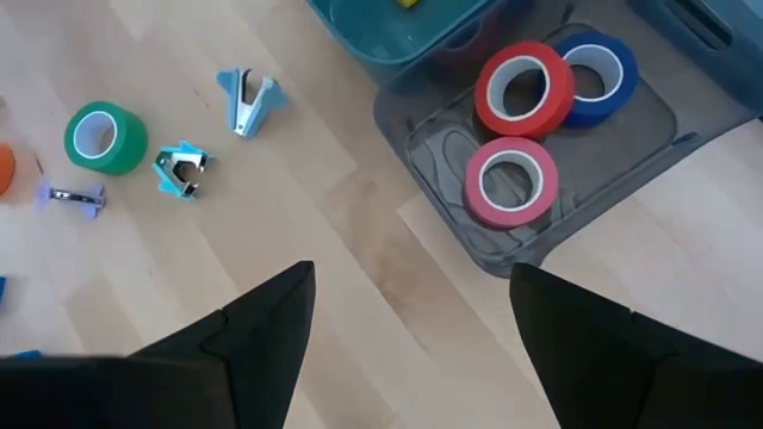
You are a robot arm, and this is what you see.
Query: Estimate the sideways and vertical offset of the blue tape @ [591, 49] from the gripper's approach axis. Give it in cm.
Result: 13.7 centimeters right, 6.8 centimeters up
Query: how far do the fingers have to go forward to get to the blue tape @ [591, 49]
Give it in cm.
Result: 19.8 centimeters
